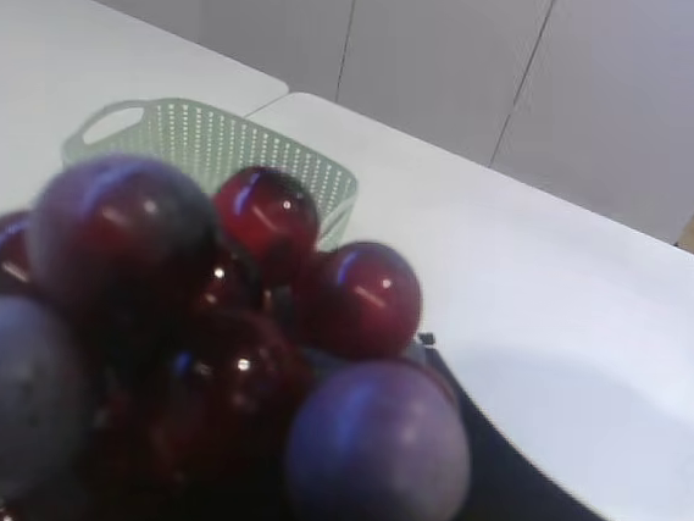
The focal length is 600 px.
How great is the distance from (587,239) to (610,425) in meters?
0.252

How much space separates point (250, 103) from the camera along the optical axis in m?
0.750

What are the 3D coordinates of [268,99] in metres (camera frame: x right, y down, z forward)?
(-0.101, -0.208, 0.768)

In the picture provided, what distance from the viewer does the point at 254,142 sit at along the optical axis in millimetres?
542

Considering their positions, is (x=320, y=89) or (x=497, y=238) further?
(x=320, y=89)

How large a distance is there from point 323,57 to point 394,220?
69.6 centimetres

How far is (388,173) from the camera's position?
68.0 cm

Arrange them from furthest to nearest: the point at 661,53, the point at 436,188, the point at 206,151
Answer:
the point at 661,53, the point at 436,188, the point at 206,151

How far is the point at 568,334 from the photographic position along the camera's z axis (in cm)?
53.6

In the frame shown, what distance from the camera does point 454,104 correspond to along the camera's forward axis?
113.7cm

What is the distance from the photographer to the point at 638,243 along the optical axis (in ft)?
2.212

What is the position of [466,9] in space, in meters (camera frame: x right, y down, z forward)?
(0.209, -0.440, 1.033)

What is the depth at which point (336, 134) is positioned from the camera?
28.63 inches

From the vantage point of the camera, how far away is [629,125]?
1.038m

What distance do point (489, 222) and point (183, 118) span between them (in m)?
0.332

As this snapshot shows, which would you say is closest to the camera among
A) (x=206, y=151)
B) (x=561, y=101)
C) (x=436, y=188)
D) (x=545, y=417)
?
(x=545, y=417)

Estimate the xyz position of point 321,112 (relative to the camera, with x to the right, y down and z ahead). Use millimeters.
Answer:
(-33, -190, 764)

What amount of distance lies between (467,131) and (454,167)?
468mm

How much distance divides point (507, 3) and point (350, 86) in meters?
0.344

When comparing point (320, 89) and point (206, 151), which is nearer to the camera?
point (206, 151)

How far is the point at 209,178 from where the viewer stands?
0.573 metres

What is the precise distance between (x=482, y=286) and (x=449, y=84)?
0.665 m

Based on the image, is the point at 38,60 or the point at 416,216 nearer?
the point at 416,216
